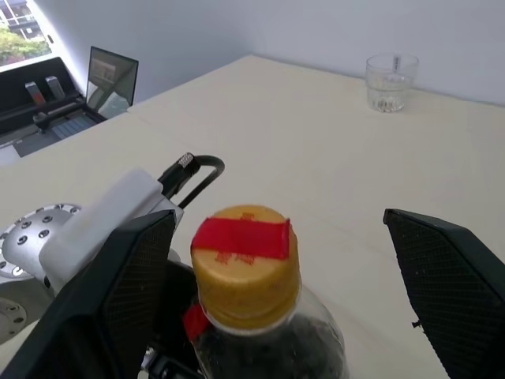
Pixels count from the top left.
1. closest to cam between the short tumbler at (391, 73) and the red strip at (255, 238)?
the red strip
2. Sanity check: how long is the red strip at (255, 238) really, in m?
0.027 m
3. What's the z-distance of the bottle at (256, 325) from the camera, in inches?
3.4 in
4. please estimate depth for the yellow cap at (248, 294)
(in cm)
8.0 cm
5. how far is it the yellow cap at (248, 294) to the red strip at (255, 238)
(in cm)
1.6 cm
